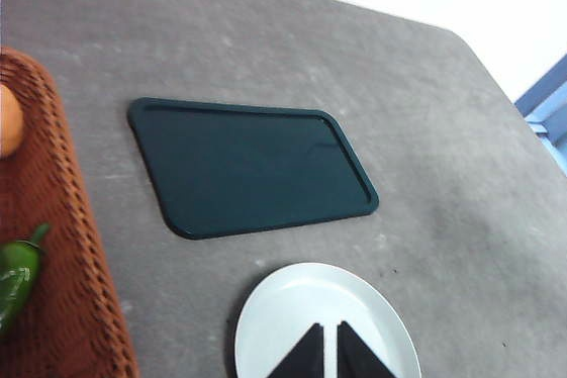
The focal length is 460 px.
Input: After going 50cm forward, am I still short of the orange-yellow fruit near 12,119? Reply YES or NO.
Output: NO.
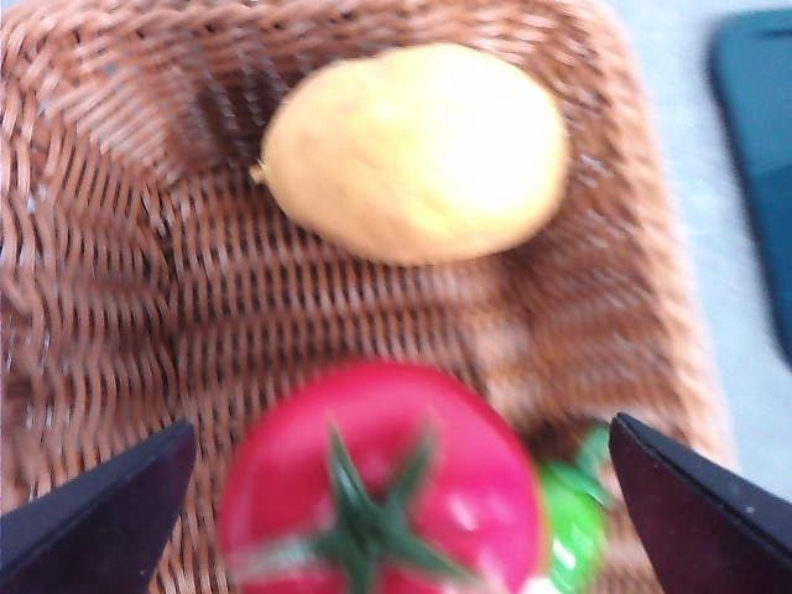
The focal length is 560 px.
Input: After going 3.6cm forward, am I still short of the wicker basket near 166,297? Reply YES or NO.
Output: YES.
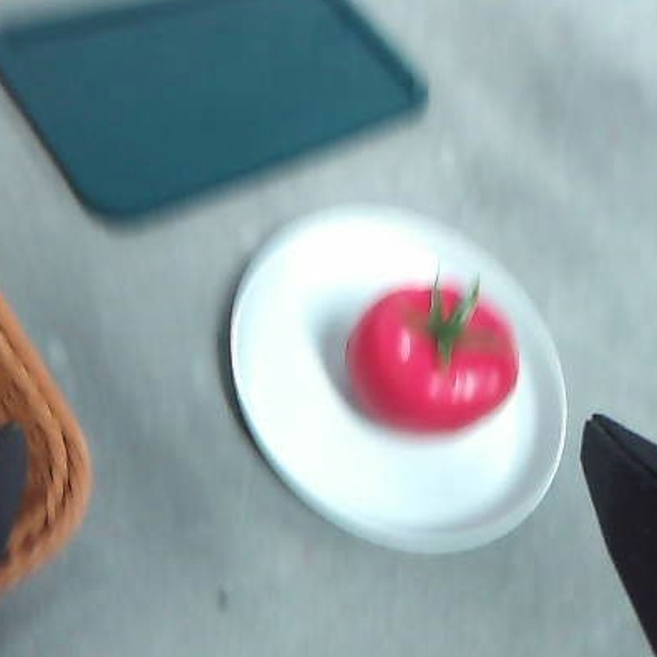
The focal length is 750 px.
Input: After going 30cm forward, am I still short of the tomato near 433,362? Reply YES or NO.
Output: NO.
